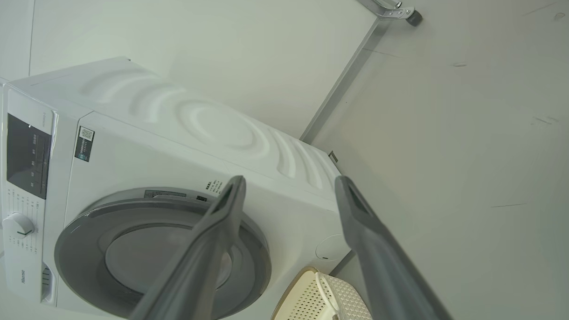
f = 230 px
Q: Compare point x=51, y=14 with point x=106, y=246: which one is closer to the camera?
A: Point x=106, y=246.
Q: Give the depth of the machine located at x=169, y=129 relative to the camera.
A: About 48.9 centimeters.
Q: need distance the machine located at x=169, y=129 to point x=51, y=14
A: About 73.2 centimeters.
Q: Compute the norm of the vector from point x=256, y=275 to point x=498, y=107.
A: About 64.1 centimeters.
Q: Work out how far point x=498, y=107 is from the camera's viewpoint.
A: About 45.1 centimeters.
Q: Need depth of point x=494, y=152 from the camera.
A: About 42.5 centimeters.
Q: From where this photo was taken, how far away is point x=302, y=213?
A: About 54.4 centimeters.
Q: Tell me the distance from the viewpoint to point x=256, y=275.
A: About 56.3 centimeters.
